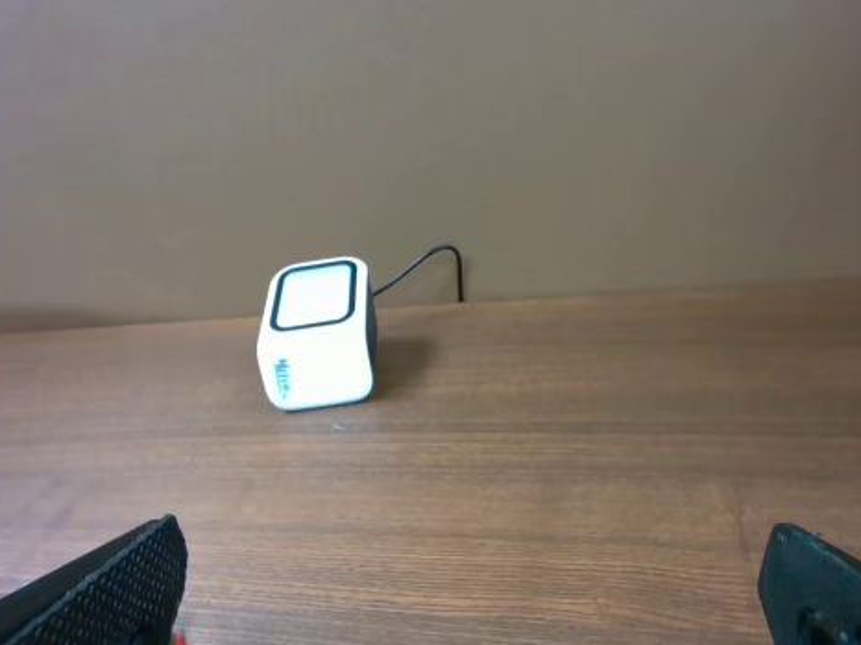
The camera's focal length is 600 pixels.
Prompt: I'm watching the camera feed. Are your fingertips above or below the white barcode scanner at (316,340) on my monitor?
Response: The fingertips appear below the white barcode scanner at (316,340) in the picture.

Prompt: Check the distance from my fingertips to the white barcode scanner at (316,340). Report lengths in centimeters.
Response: The white barcode scanner at (316,340) is 40.0 centimetres away.

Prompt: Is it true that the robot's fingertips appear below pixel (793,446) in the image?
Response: Yes.

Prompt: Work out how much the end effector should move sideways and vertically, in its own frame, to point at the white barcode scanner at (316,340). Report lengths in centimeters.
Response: In the gripper's own frame, pointing the fingers straight at the white barcode scanner at (316,340) calls for a shift of 12.5 centimetres to the left and 13.2 centimetres down.

